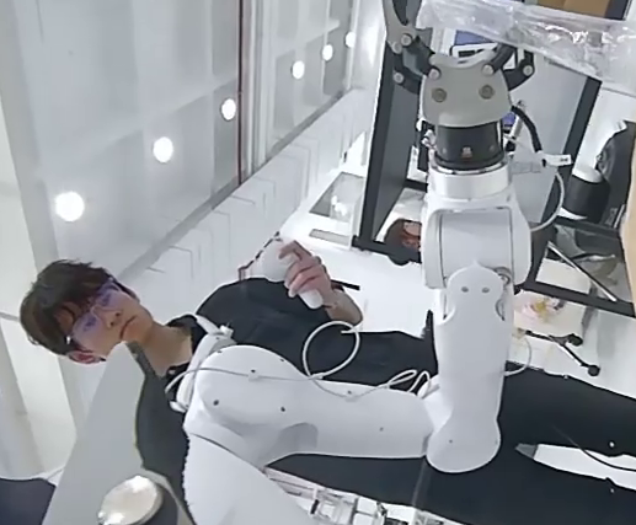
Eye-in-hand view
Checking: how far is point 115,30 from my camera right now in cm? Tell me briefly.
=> About 518.4 centimetres.
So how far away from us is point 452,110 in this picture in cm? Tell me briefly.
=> Maybe 48.1 centimetres.
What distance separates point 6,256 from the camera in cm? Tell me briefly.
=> About 475.8 centimetres.
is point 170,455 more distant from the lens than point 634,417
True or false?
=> false
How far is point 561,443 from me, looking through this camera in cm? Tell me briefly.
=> I'd say 98.3 centimetres.
